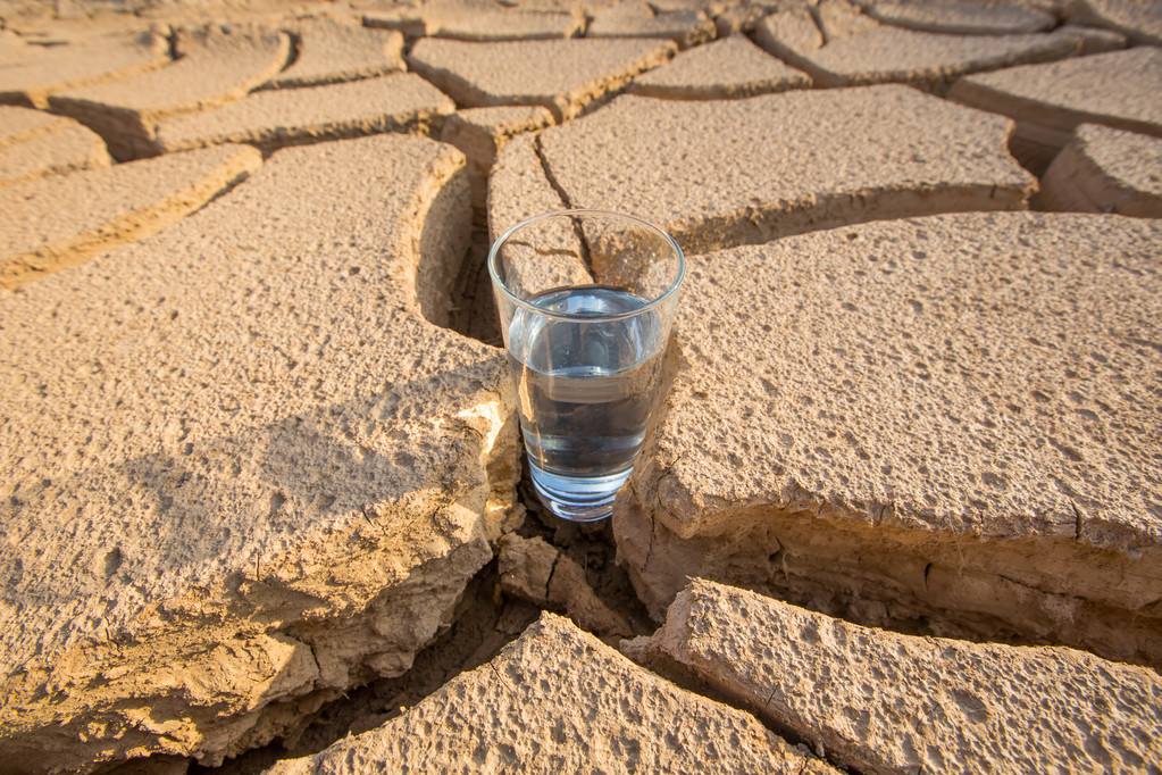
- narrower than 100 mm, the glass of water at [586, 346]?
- yes
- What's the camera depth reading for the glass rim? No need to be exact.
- 390 mm
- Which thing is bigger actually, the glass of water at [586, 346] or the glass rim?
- the glass of water
